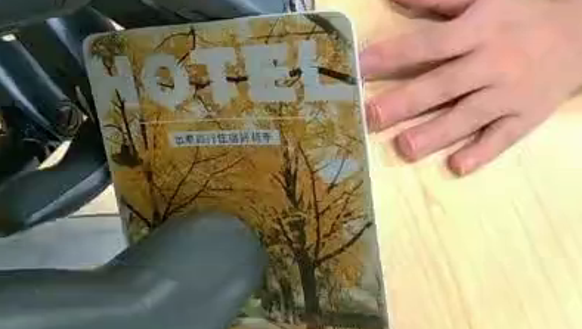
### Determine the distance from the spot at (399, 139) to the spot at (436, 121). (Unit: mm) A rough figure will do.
18

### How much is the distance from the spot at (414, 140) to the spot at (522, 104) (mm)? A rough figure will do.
57

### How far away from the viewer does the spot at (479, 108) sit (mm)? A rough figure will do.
277

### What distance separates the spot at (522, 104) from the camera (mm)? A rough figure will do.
286

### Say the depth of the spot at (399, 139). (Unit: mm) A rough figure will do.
272

